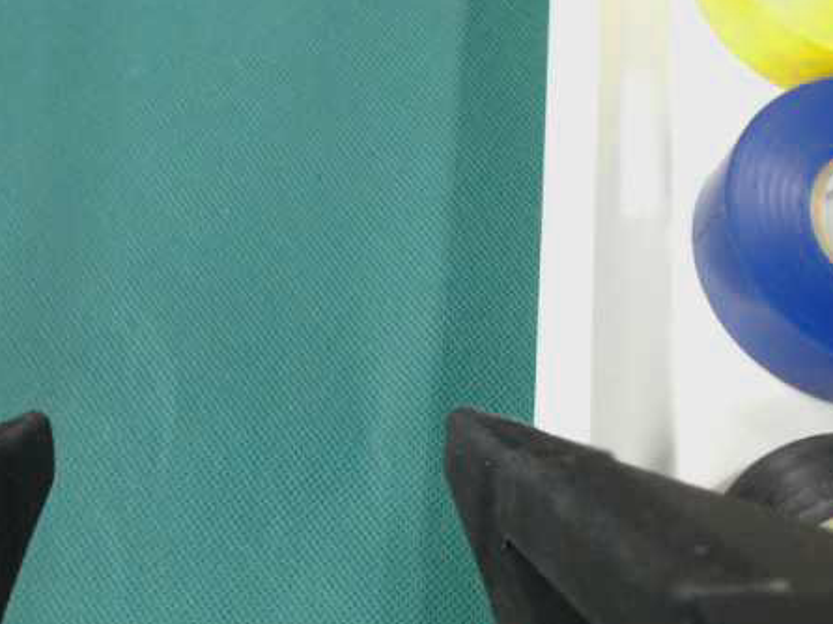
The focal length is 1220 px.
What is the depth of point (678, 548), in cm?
9.7
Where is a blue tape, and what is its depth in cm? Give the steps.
Location: (787, 303)
Edge pixels: (776, 99), (776, 374)
Span in pixels = 374 − 99 = 275 px
Physical span ≈ 6.1 cm
Depth = focal length × physical span / span in pixels = 1220 × 6.1 / 275 = 27.1 cm
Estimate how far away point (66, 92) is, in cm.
28.5
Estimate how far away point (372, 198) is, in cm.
27.9
